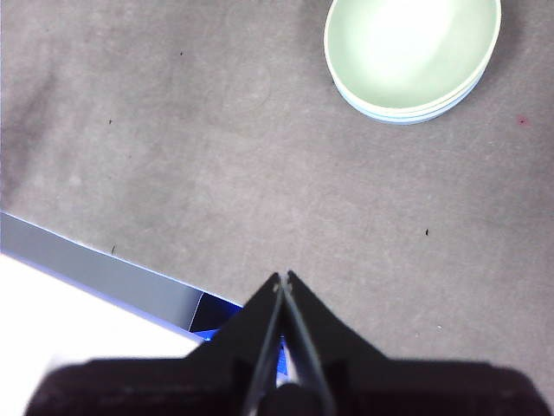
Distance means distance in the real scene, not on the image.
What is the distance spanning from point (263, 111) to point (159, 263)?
0.682ft

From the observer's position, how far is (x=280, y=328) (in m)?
0.116

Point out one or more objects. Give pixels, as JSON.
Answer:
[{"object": "grey-blue strip", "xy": [104, 273]}]

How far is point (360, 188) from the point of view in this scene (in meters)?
0.394

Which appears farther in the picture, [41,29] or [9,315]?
[41,29]

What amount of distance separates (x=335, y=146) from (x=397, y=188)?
0.077 m

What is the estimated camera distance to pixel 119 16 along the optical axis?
506mm

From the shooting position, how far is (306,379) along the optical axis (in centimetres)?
9.0

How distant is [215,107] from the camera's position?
45.0 cm

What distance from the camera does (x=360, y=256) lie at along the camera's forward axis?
385mm

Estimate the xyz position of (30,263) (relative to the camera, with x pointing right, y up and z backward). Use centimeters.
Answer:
(-31.5, -7.1, -48.8)

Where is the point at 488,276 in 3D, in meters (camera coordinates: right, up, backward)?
(0.184, -0.062, -0.352)

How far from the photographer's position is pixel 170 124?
0.463 metres

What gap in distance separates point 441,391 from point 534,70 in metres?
0.407

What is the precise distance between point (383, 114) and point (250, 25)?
213mm

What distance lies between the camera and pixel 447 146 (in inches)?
14.83

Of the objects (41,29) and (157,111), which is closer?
(157,111)

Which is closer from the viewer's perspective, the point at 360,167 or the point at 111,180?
the point at 360,167
